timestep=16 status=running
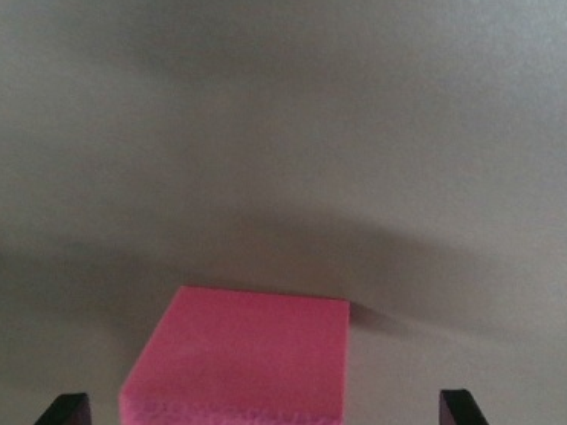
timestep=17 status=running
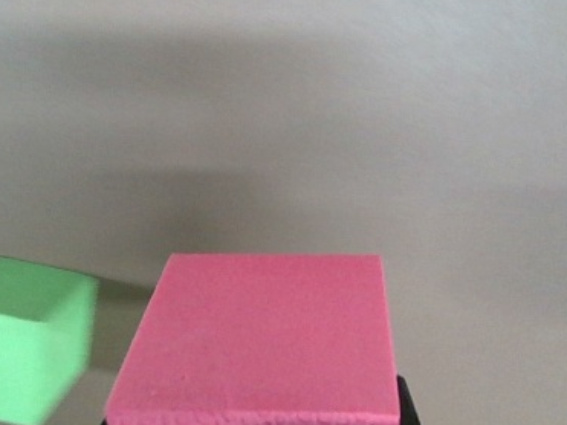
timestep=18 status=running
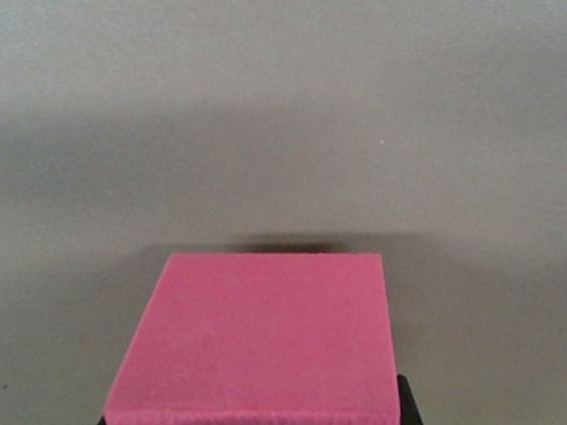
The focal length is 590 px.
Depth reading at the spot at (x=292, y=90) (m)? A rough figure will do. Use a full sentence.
From the viewpoint of this photo, the spot at (x=292, y=90) is 0.18 meters away.

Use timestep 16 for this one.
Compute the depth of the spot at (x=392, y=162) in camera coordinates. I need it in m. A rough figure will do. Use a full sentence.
Measured from the camera, the spot at (x=392, y=162) is 0.19 meters away.

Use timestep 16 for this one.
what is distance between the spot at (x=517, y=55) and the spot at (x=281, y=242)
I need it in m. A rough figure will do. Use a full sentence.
Measured in 3D, the distance from the spot at (x=517, y=55) to the spot at (x=281, y=242) is 0.09 meters.

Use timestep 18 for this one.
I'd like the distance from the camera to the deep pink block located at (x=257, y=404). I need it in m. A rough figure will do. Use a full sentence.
Along the camera's viewing axis, the deep pink block located at (x=257, y=404) is 0.12 meters out.

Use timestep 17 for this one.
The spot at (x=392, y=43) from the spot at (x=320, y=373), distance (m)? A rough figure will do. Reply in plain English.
Straight-line distance, the spot at (x=392, y=43) to the spot at (x=320, y=373): 0.22 meters.

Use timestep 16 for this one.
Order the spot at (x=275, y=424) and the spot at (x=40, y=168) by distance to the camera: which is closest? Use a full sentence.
Depth-wise, of the spot at (x=275, y=424) and the spot at (x=40, y=168), the nearer is the spot at (x=275, y=424).

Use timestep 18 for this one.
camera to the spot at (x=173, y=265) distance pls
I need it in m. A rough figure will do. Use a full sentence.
The scene depth at the spot at (x=173, y=265) is 0.16 meters.

